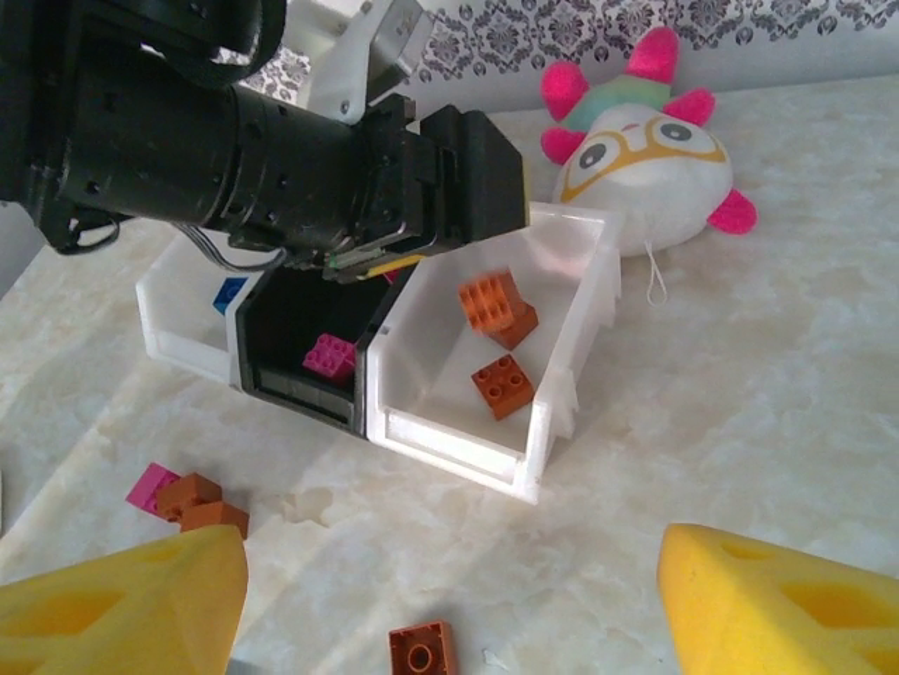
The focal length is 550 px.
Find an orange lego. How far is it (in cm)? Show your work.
Location: (423, 651)
Edge pixels: (389, 651), (453, 647)
Span in pixels = sqrt((453 - 389)^2 + (651 - 647)^2) = 64 px
Physical span ≈ 3.5 cm
Distance from the camera = focal length * physical span / span in pixels = 550 * 3.5 / 64 = 30.1 cm
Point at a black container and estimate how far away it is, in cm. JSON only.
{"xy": [302, 380], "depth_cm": 39.3}
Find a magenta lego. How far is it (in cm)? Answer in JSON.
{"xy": [333, 355], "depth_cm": 42.7}
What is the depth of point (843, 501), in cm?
29.7
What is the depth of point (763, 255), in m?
0.394
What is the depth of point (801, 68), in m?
0.474
